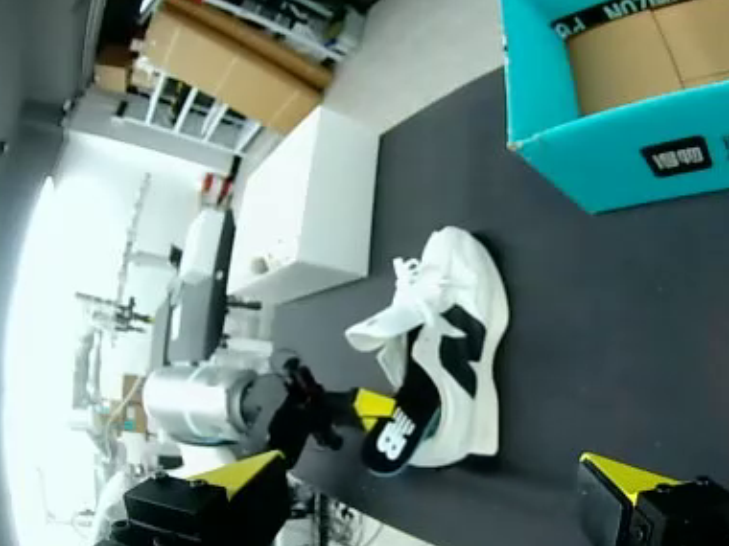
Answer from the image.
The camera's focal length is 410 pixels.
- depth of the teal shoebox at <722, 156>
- 22.5 cm.
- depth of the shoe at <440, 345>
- 41.7 cm.
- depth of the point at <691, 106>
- 19.4 cm.
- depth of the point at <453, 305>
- 44.7 cm.
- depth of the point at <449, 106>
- 64.1 cm.
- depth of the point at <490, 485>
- 41.1 cm.
